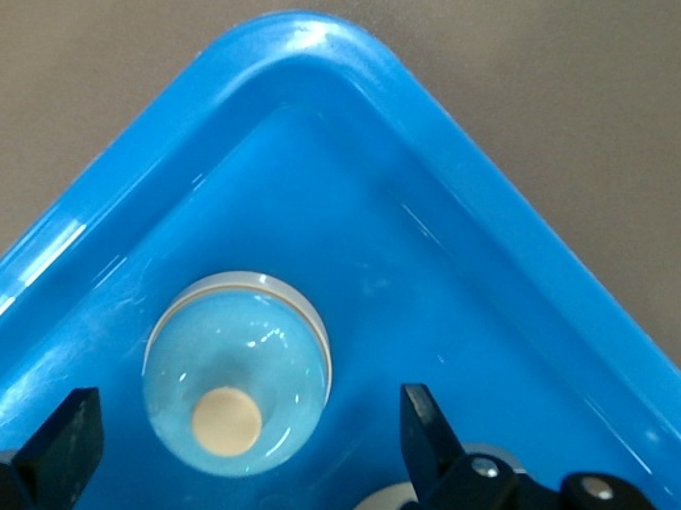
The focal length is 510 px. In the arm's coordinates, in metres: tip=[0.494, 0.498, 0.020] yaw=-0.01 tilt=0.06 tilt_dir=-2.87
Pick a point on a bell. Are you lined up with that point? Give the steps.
Bell: at (238, 372)
Going straight down, the gripper lands at: (250, 394)
Offset right in the image ≈ -0.001 m
Offset up in the image ≈ 0.014 m
Image right, in the arm's axes = (cos(yaw), sin(yaw)) = (cos(-0.01), sin(-0.01)) = (1.000, -0.010)
Image up, in the arm's axes = (-sin(yaw), cos(yaw)) = (0.010, 1.000)
Move = offset right * image right + offset up * image up = -0.001 * (1.000, -0.010) + 0.014 * (0.010, 1.000) = (-0.001, 0.014) m
New position = tip + move = (0.494, 0.498) + (-0.001, 0.014) = (0.493, 0.512) m
Distance to move = sqrt((-0.001)^2 + 0.014^2) = 0.014 m
Lined up (within 0.02 m)? 0.014 < 0.02, so yes
